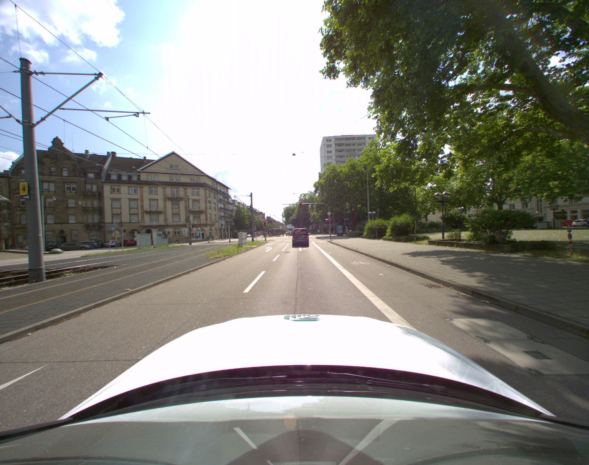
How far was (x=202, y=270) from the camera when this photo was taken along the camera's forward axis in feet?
29.9

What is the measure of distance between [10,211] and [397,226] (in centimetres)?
4642

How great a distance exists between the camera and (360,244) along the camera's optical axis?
20.1m

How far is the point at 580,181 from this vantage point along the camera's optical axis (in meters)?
26.1

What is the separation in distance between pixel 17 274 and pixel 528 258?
21.7 m

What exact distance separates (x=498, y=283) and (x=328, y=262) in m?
6.41

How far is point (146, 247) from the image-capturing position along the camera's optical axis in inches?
1011

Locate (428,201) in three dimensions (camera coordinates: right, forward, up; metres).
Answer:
(37.20, 63.26, 8.33)

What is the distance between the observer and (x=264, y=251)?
689 inches

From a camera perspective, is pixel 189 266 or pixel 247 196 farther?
pixel 247 196

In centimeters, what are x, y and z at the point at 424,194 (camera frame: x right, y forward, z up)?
(3293, 5759, 938)

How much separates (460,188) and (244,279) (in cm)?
5482

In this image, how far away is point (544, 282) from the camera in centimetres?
525

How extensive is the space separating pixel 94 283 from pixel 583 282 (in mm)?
12968

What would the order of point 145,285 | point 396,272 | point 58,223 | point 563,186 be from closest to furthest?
point 145,285
point 396,272
point 563,186
point 58,223

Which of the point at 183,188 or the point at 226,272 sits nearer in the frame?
the point at 226,272

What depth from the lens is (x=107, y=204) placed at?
174 ft

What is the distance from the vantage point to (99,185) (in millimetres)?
52546

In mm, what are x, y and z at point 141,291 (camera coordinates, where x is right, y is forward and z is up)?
(-4174, 5842, -1586)

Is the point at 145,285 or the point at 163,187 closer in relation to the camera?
the point at 145,285

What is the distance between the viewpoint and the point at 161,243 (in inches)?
1107

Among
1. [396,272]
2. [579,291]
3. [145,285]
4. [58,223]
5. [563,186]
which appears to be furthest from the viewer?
[58,223]

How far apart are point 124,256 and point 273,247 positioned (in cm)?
1236
